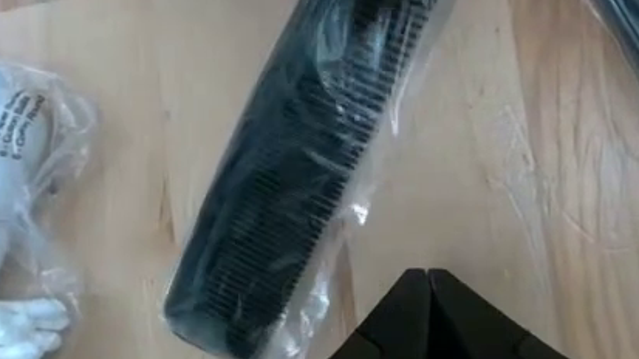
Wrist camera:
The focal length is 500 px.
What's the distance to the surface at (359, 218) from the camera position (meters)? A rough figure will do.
0.12 meters

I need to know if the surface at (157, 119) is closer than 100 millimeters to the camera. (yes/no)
no

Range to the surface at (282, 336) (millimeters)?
119 millimeters

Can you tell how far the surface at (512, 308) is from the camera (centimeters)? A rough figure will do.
10 centimeters

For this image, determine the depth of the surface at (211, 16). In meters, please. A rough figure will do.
0.13 meters

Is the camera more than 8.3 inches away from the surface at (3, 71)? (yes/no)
no

